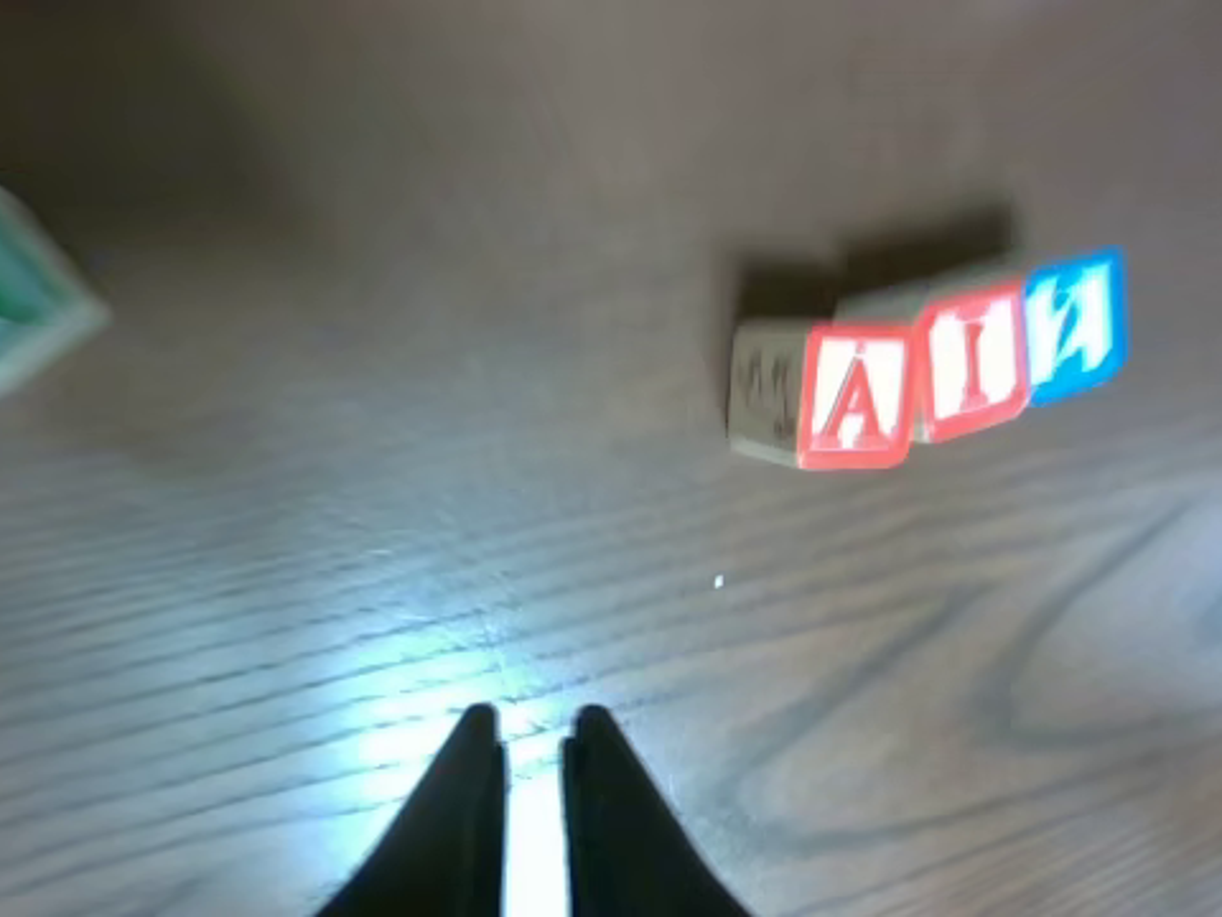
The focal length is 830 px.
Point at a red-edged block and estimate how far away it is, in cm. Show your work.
Position in the image: (859, 398)
Endpoints: (856, 324), (856, 467)
Span in the image = 467 - 324 = 143 px
Real span ≈ 3.2 cm
Depth = focal length * real span / span in the image = 830 * 3.2 / 143 = 18.6 cm
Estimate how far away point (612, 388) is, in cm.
19.6
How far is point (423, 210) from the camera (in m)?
0.177
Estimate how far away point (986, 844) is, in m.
0.261
